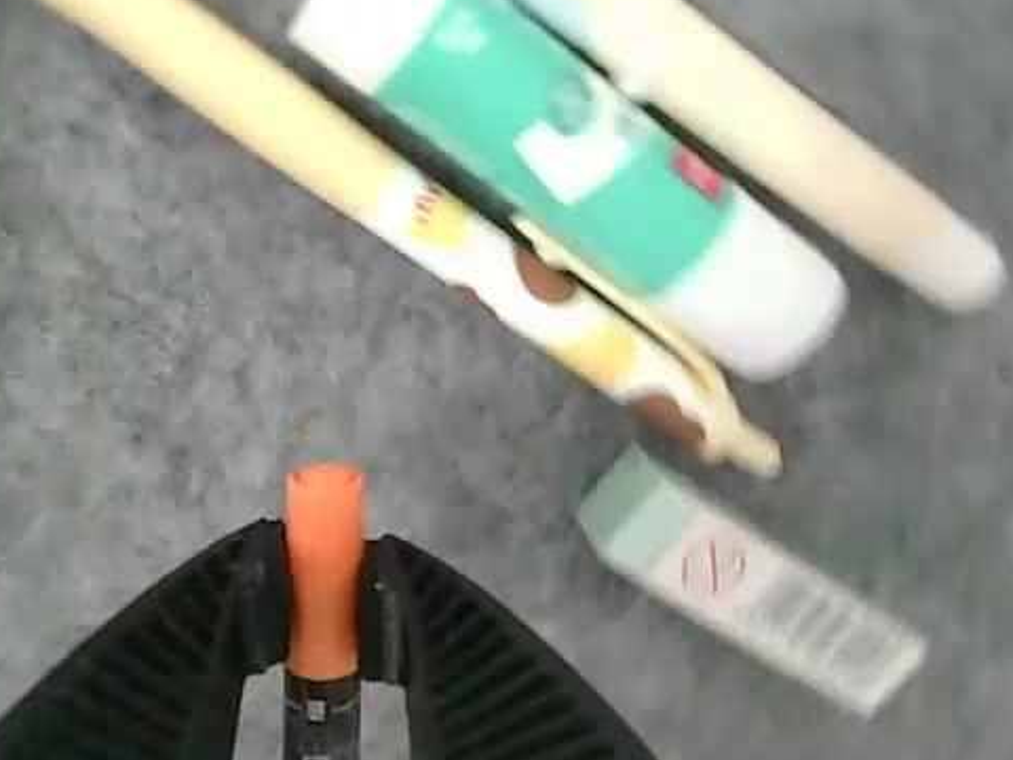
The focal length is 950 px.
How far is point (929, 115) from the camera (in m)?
0.14
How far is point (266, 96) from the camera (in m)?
0.13
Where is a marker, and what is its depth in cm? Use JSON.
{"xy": [323, 533], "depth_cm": 11.7}
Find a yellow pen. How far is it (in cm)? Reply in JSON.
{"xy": [231, 100], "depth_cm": 12.6}
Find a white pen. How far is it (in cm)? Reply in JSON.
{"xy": [758, 121], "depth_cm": 13.6}
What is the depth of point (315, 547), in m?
0.12
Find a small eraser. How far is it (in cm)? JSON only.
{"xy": [748, 585], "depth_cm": 15.2}
